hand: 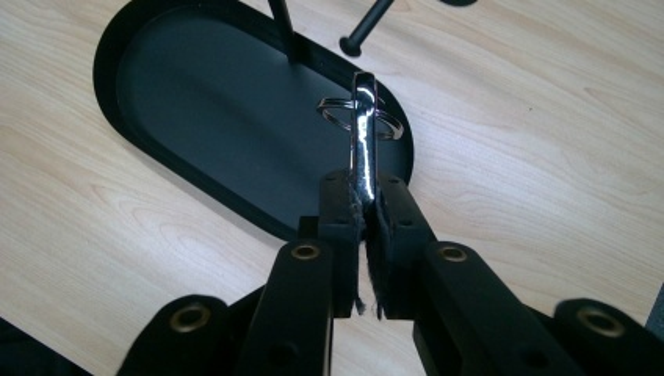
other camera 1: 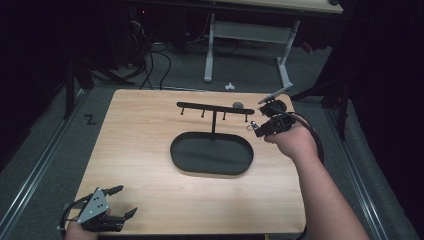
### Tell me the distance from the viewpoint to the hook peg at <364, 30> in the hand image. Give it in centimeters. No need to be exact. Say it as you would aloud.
eleven centimetres

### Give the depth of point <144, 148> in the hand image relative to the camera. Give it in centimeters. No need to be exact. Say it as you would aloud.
thirty centimetres

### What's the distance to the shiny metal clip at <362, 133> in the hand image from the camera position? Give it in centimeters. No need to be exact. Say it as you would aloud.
nine centimetres

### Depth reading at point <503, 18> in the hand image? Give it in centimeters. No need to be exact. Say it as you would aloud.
thirty-one centimetres

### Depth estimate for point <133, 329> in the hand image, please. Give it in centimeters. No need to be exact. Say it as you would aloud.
thirty centimetres

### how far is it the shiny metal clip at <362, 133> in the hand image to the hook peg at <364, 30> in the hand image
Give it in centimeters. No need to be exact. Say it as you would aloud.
five centimetres

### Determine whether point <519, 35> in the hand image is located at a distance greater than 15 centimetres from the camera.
yes

